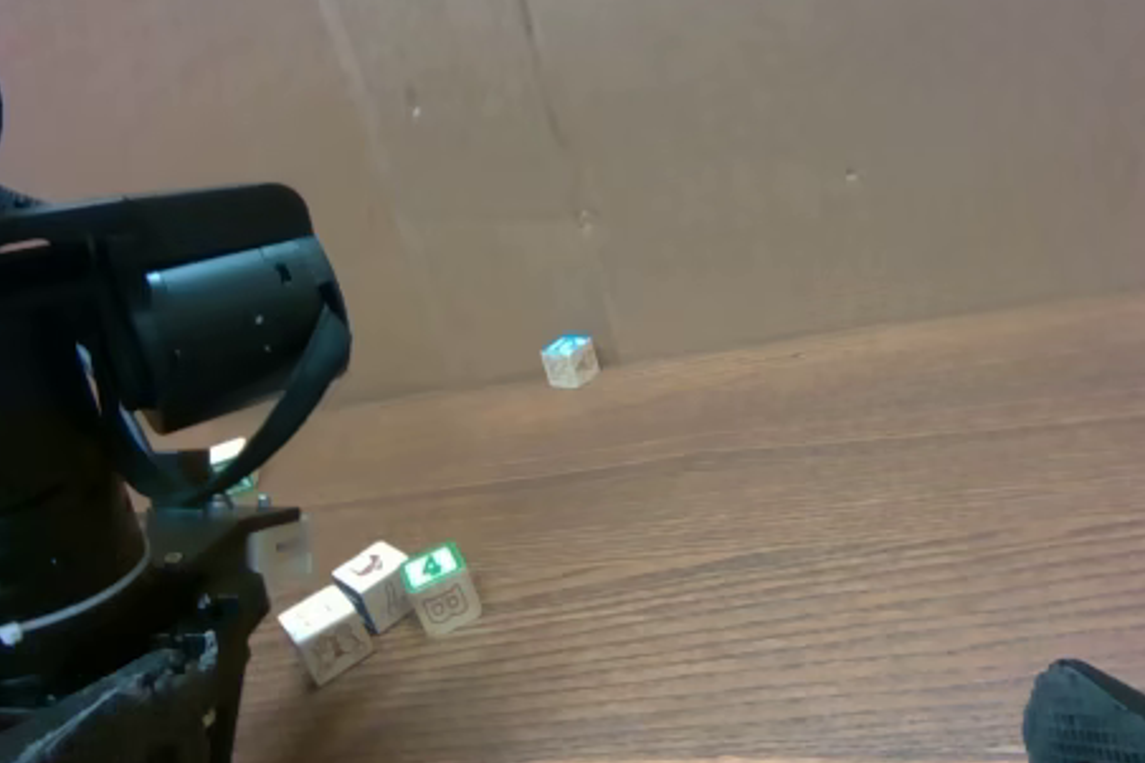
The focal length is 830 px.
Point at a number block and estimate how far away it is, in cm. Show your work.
Position in the image: (436, 579)
Opposite edges: (424, 553), (460, 626)
Size in the image = sqrt((460 - 424)^2 + (626 - 553)^2) = 81 px
Actual size ≈ 4.0 cm
Depth = focal length * actual size / size in the image = 830 * 4.0 / 81 = 41.0 cm
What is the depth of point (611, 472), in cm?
50.6
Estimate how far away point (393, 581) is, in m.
0.41
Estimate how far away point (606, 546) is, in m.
0.44
